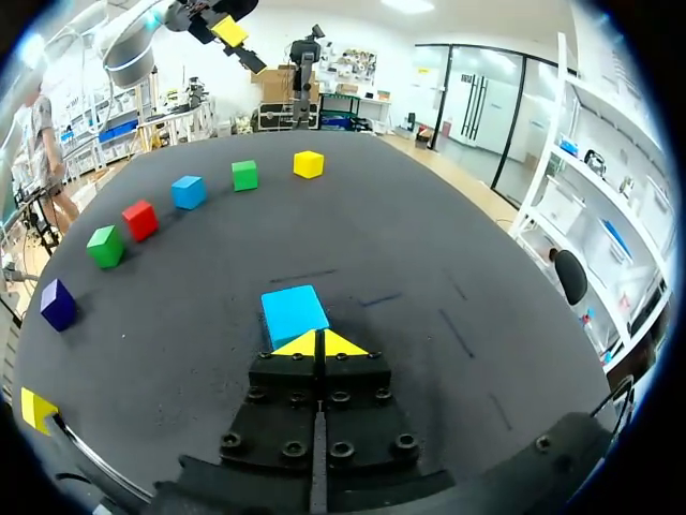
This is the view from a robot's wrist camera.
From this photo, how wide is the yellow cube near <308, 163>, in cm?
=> around 4 cm
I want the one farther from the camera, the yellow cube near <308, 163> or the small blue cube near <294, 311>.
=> the yellow cube
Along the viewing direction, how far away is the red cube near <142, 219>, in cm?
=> around 17 cm
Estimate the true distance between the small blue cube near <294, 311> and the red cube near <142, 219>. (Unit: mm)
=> around 195 mm
